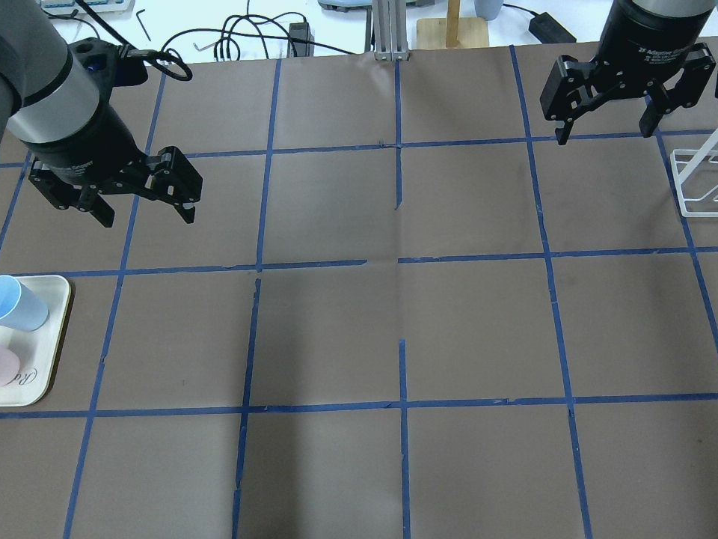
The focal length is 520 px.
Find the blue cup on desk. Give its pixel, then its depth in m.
(487, 10), 1.178 m
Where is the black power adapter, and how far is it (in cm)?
(544, 27), 116.3 cm
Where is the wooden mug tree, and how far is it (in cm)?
(452, 31), 114.4 cm
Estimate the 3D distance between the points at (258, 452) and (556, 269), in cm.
55.0
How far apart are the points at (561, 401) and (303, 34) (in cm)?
96.7
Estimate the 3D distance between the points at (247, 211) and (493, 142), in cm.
47.0
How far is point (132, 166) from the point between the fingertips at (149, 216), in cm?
11.1
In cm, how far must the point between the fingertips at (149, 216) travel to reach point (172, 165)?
12.1
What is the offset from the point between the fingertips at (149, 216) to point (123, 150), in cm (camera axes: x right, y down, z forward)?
3.2, -4.7, -12.1
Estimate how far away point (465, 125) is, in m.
0.993
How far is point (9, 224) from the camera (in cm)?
95.6
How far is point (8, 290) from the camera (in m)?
0.844
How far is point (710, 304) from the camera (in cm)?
82.9
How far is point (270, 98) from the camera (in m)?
1.045
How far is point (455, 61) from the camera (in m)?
1.054
